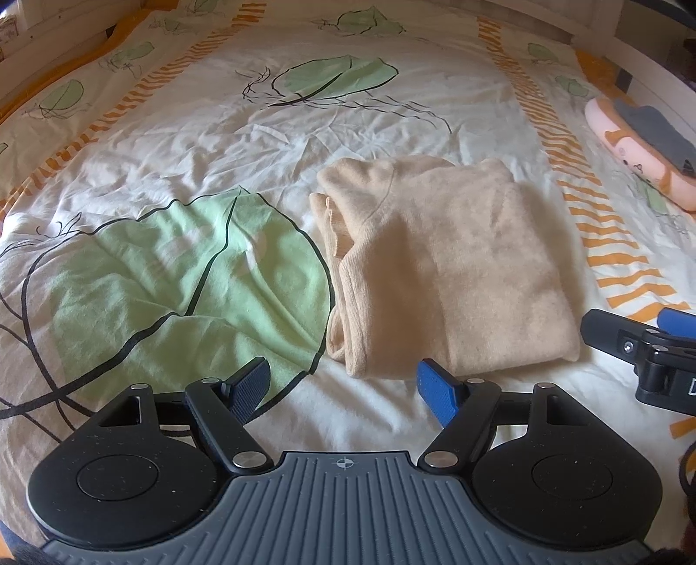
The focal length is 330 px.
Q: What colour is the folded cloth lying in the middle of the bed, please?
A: Beige.
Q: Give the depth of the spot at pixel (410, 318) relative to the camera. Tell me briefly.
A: Close to 186 mm.
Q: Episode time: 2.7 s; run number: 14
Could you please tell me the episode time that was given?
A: 2.7 s
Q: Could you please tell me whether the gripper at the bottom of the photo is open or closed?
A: It is open.
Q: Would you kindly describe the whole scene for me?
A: A folded piece of soft fabric lies on a white sheet printed with green leaf shapes, dark outlines and orange stripes. Black and grey robotic parts with blue tips are visible along the bottom and at the right side. A pink item with something grey on top of it sits near the upper right edge.
